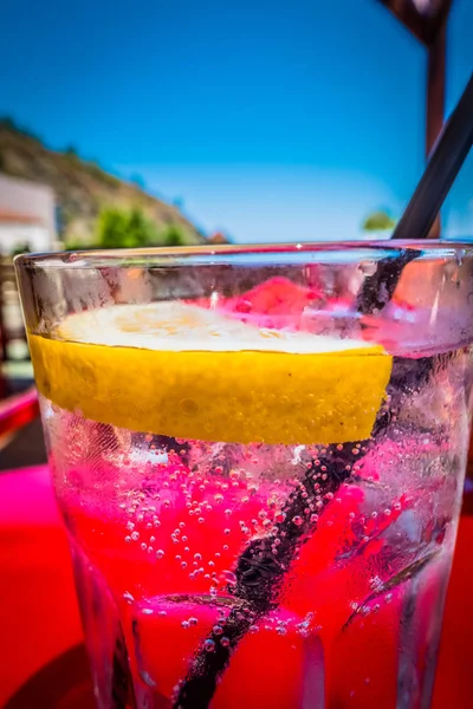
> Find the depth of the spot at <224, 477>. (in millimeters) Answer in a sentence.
The depth of the spot at <224, 477> is 128mm.
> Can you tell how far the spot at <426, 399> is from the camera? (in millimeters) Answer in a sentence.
Seen from the camera, the spot at <426, 399> lies at a depth of 136mm.
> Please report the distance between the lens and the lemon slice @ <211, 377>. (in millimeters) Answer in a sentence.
In this image, the depth of the lemon slice @ <211, 377> is roughly 124mm.
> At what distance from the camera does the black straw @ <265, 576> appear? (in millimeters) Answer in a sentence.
From where the picture was taken, the black straw @ <265, 576> is about 131mm away.
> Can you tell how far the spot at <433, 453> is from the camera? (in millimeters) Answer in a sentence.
From the viewpoint of this photo, the spot at <433, 453> is 139mm away.
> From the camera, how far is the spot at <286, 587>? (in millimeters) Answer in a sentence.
The spot at <286, 587> appears at a camera distance of 132mm.
